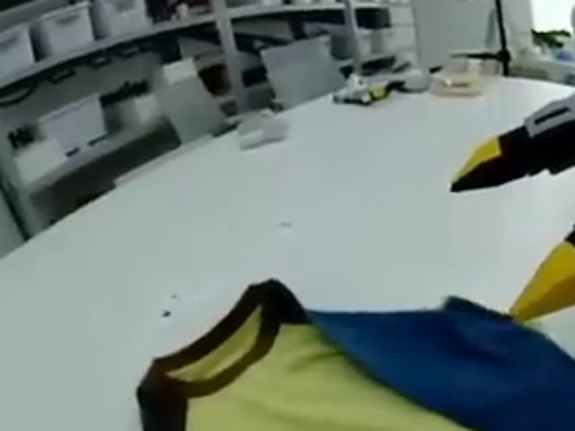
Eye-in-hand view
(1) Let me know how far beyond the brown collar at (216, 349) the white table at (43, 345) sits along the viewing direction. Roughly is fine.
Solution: That's about 80 mm.
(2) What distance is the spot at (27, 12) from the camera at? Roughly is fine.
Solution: The spot at (27, 12) sits about 1991 mm away.
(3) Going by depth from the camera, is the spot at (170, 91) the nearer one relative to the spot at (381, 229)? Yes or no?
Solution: no
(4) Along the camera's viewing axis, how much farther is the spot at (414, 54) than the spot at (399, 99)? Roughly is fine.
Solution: Approximately 3378 mm.
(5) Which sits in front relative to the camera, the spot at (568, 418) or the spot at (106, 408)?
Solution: The spot at (568, 418) is nearer the lens.
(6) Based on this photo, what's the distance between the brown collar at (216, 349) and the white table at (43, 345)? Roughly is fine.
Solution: I'd say 266 mm.
